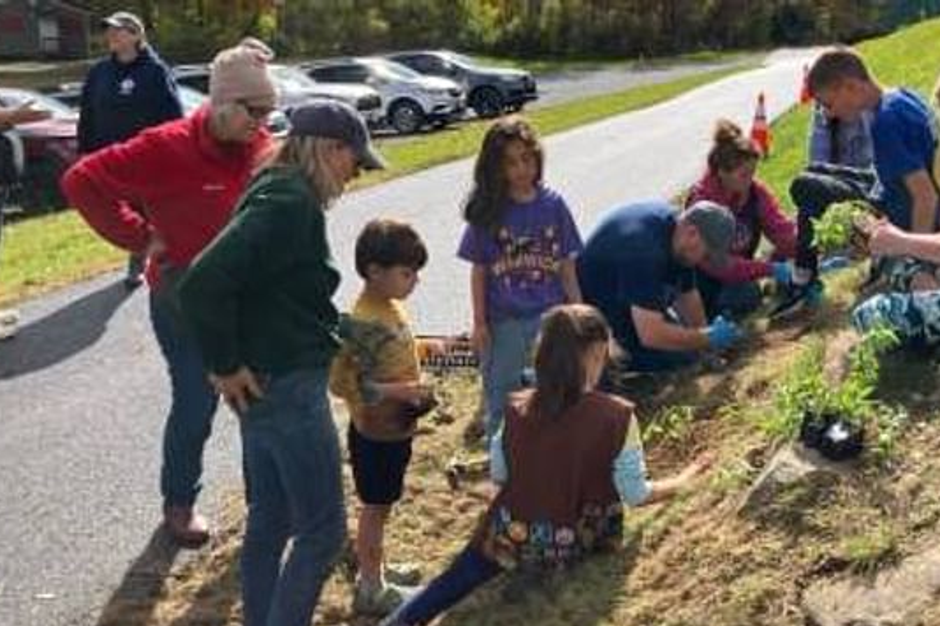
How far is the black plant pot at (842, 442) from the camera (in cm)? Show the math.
Endpoints: (820, 442), (865, 442)
Real span: about 15.0 cm
Span in the image = 865 - 820 = 45 px
Focal length: about 1450 px
Distance from the camera = focal length * real span / span in the image = 1450 * 15.0 / 45 = 483.3 cm
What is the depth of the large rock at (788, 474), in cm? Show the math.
Endpoints: (738, 512), (840, 464)
Real span: about 37.4 cm
Span in the image = sqrt((840 - 738)^2 + (512 - 464)^2) = 113 px
Distance from the camera = focal length * real span / span in the image = 1450 * 37.4 / 113 = 479.9 cm
